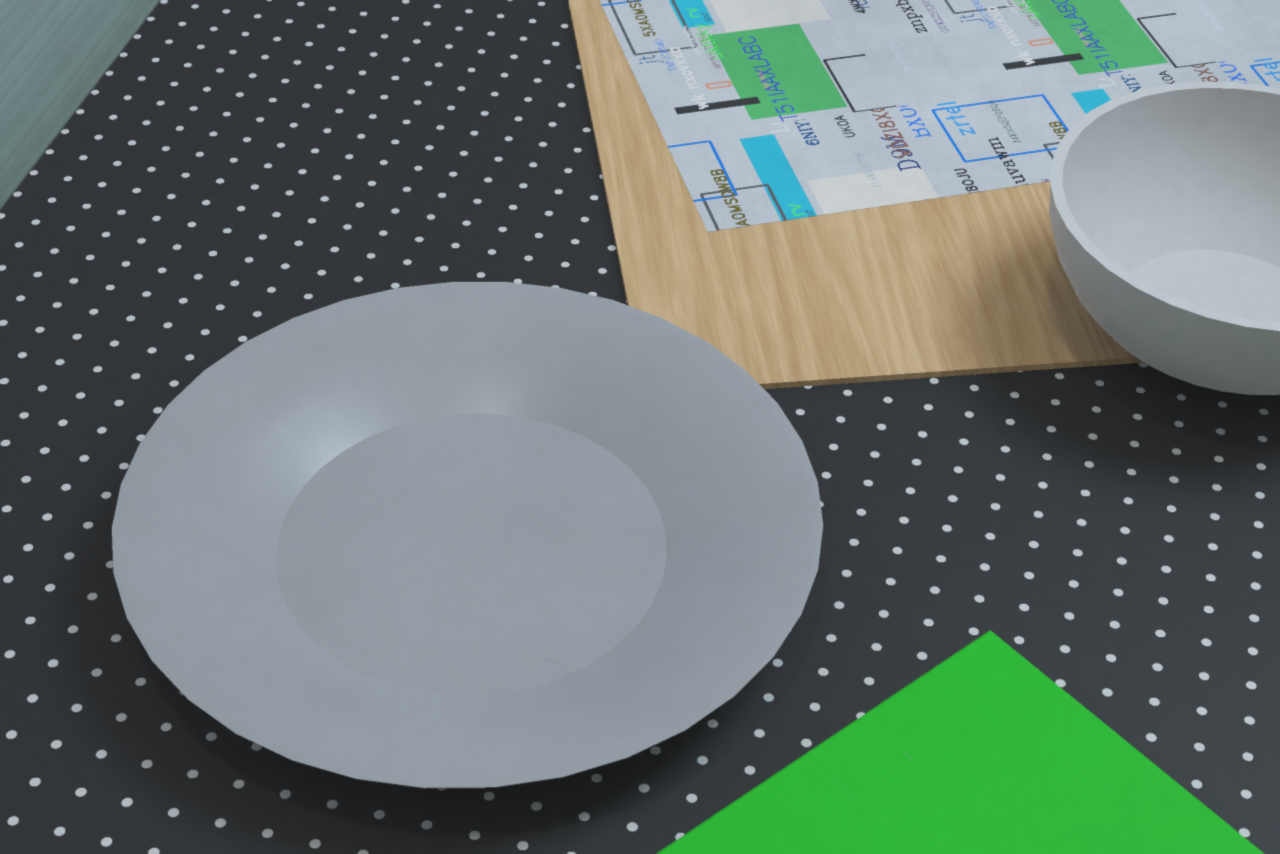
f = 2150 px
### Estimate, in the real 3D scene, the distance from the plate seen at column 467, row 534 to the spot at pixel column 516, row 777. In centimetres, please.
8.3

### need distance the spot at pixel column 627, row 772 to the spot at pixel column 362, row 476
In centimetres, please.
10.4

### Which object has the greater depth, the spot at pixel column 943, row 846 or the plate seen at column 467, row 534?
plate seen at column 467, row 534

